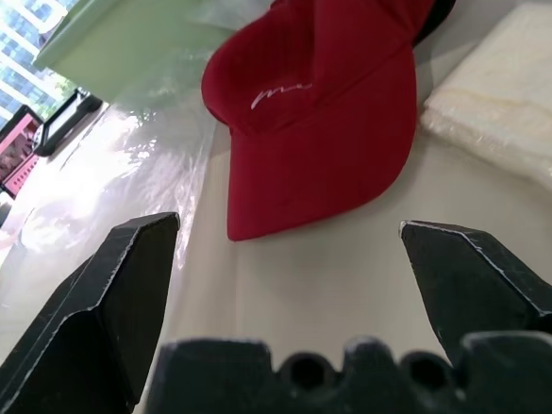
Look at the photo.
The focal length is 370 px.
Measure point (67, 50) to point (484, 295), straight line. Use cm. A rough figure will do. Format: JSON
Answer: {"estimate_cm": 42}
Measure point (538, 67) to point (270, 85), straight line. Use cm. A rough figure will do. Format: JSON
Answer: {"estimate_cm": 16}
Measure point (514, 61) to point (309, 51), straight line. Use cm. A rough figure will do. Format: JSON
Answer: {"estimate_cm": 13}
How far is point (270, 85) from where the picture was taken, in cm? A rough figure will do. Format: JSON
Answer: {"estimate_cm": 27}
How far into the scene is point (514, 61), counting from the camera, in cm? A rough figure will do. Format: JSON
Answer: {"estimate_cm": 16}
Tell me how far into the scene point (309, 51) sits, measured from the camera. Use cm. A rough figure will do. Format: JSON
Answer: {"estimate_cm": 26}
